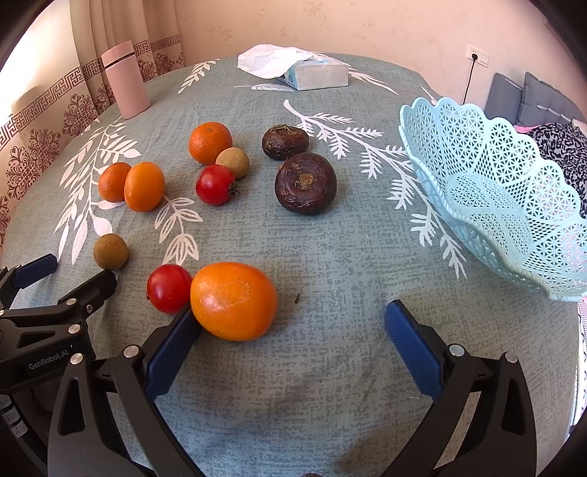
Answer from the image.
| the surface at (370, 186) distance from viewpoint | 15.9cm |
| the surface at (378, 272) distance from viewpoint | 12.0cm |
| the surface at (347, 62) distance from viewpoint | 36.4cm |
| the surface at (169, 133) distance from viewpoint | 22.8cm |
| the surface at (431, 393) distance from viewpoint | 5.3cm |
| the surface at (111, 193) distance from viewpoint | 15.0cm |
